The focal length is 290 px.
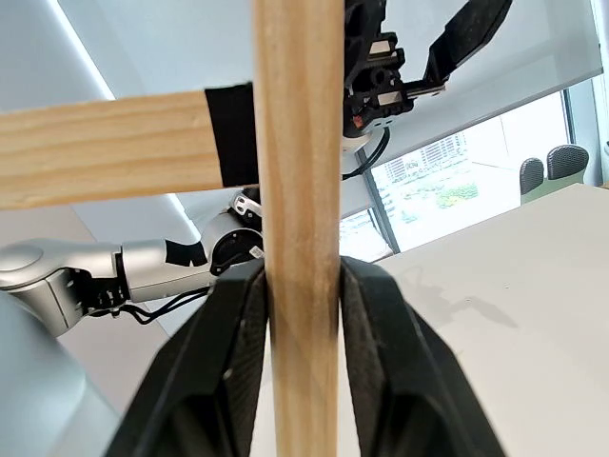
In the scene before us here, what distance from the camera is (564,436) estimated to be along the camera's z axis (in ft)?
0.814

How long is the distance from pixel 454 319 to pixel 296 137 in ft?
1.403

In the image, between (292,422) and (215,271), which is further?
(215,271)

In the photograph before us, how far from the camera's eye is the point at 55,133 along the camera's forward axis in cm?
9.8

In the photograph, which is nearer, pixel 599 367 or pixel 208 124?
pixel 208 124

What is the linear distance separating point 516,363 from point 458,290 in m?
0.154

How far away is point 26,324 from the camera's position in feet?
0.747

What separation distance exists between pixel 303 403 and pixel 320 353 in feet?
0.067

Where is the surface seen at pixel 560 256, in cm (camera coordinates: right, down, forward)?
(39.1, 1.8, 43.9)

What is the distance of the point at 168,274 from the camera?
304 mm

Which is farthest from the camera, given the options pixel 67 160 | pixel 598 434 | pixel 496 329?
pixel 496 329

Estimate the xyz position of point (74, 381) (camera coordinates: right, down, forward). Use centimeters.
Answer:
(-18.8, 11.2, 23.6)

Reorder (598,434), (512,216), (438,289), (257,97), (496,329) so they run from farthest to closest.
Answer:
(512,216) > (438,289) > (496,329) > (598,434) > (257,97)

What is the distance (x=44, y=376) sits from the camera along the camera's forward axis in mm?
215

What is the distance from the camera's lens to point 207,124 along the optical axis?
3.97 inches

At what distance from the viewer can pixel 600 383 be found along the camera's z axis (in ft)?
0.887

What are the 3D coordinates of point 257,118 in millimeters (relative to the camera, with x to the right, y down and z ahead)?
(-13, -35, 81)

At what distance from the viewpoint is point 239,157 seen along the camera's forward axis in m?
0.104

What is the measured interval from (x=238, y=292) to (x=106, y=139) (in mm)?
74

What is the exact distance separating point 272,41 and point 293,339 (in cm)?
8.4

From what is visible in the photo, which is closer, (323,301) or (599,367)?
(323,301)

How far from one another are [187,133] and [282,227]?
0.051 m

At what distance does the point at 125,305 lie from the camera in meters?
0.309
